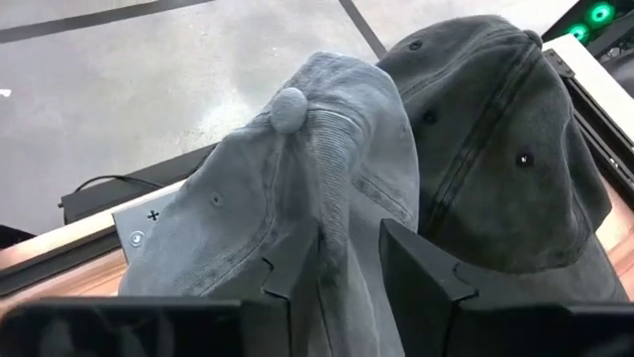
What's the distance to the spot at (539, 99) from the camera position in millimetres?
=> 184 millimetres.
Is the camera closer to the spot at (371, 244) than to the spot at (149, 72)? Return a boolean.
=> True
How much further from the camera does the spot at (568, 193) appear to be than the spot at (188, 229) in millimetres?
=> 39 millimetres.
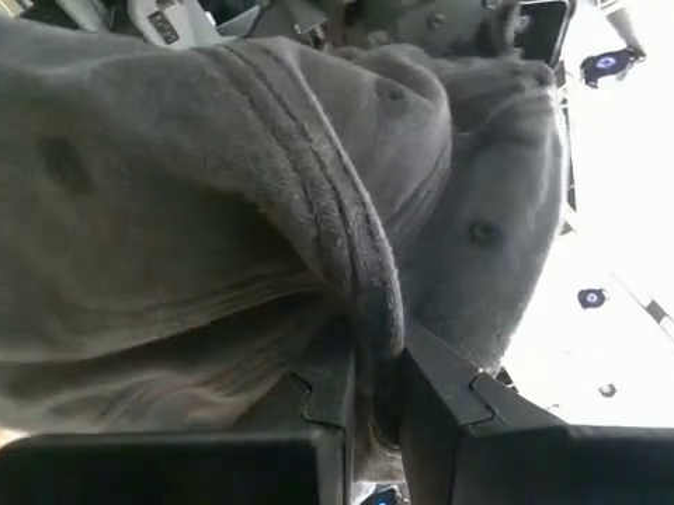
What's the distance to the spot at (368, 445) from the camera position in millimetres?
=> 99 millimetres.
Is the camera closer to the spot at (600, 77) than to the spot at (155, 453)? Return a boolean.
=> False
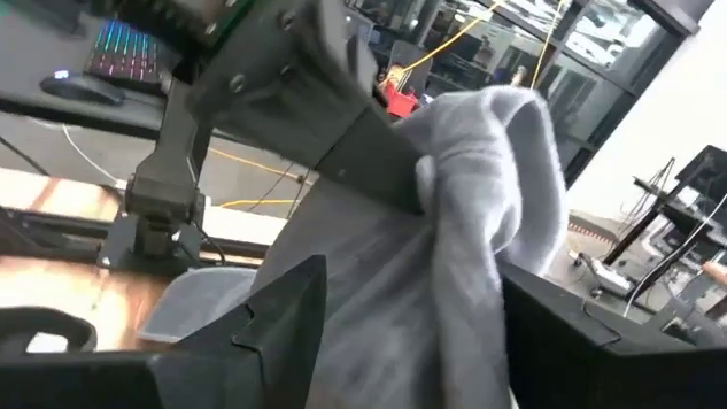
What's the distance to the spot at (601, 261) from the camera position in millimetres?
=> 3563 millimetres.
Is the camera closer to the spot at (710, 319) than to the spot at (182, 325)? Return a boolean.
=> False
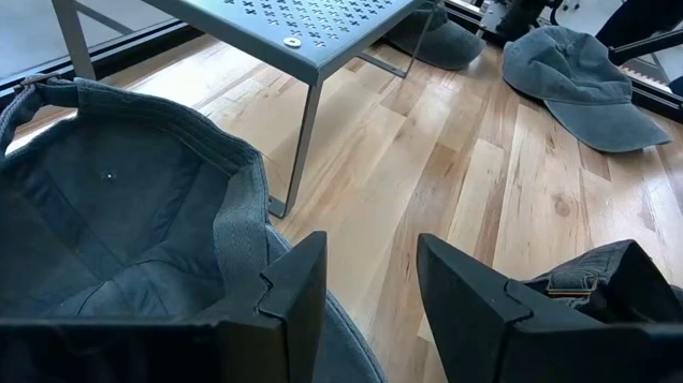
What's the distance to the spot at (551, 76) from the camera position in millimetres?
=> 524 millimetres.
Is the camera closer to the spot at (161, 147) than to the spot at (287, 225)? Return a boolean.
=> True
